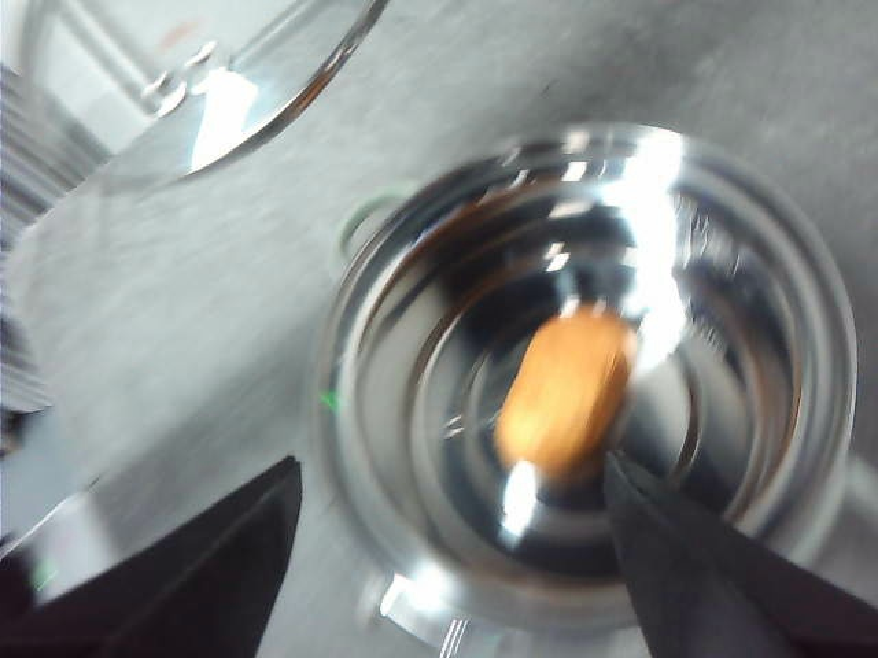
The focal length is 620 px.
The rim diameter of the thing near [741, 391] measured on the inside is 21.6cm.
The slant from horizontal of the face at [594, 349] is 19°.
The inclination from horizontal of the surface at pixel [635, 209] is 77°.
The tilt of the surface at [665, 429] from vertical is 82°.
